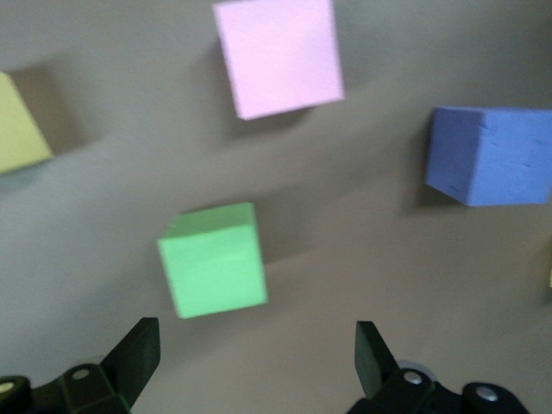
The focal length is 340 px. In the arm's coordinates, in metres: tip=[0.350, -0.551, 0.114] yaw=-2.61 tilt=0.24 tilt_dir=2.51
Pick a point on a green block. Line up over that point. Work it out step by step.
Green block: at (210, 250)
Spot straight below the gripper: (253, 274)
Offset right in the image: about -0.028 m
Offset up in the image: about 0.019 m
Image right, in the arm's axes = (cos(yaw), sin(yaw)) = (cos(-2.61), sin(-2.61)) = (-0.862, -0.507)
Image up, in the arm's axes = (-sin(yaw), cos(yaw)) = (0.507, -0.862)
Move = offset right * image right + offset up * image up = -0.028 * (-0.862, -0.507) + 0.019 * (0.507, -0.862) = (0.034, -0.002) m
Goal = tip + move = (0.350, -0.551) + (0.034, -0.002) = (0.384, -0.553) m
Distance to move = sqrt(0.034^2 + (-0.002)^2) = 0.034 m
Lined up to begin with (within 0.02 m)? 0.034 >= 0.02, so no
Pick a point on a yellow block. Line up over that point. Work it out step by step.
Yellow block: at (23, 147)
Spot straight below the gripper: (253, 274)
Offset right in the image: about -0.147 m
Offset up in the image: about 0.087 m
Image right, in the arm's axes = (cos(yaw), sin(yaw)) = (cos(-2.61), sin(-2.61)) = (-0.862, -0.507)
Image up, in the arm's axes = (-sin(yaw), cos(yaw)) = (0.507, -0.862)
Move = offset right * image right + offset up * image up = -0.147 * (-0.862, -0.507) + 0.087 * (0.507, -0.862) = (0.171, 0.000) m
Goal = tip + move = (0.350, -0.551) + (0.171, 0.000) = (0.521, -0.551) m
Distance to move = sqrt(0.171^2 + 0.000^2) = 0.171 m
Lined up to begin with (within 0.02 m)? 0.171 >= 0.02, so no
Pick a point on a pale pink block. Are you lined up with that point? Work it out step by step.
Pale pink block: at (279, 42)
Spot straight below the gripper: (253, 274)
Offset right in the image: about 0.020 m
Offset up in the image: about 0.142 m
Image right, in the arm's axes = (cos(yaw), sin(yaw)) = (cos(-2.61), sin(-2.61)) = (-0.862, -0.507)
Image up, in the arm's axes = (-sin(yaw), cos(yaw)) = (0.507, -0.862)
Move = offset right * image right + offset up * image up = 0.020 * (-0.862, -0.507) + 0.142 * (0.507, -0.862) = (0.055, -0.133) m
Goal = tip + move = (0.350, -0.551) + (0.055, -0.133) = (0.405, -0.684) m
Distance to move = sqrt(0.055^2 + (-0.133)^2) = 0.144 m
Lined up (within 0.02 m)? 0.144 >= 0.02, so no
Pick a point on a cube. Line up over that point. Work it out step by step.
Cube: at (489, 159)
Spot straight below the gripper: (253, 274)
Offset right in the image: about 0.157 m
Offset up in the image: about 0.072 m
Image right, in the arm's axes = (cos(yaw), sin(yaw)) = (cos(-2.61), sin(-2.61)) = (-0.862, -0.507)
Image up, in the arm's axes = (-sin(yaw), cos(yaw)) = (0.507, -0.862)
Move = offset right * image right + offset up * image up = 0.157 * (-0.862, -0.507) + 0.072 * (0.507, -0.862) = (-0.099, -0.142) m
Goal = tip + move = (0.350, -0.551) + (-0.099, -0.142) = (0.251, -0.693) m
Distance to move = sqrt((-0.099)^2 + (-0.142)^2) = 0.173 m
Lined up to begin with (within 0.02 m)? 0.173 >= 0.02, so no
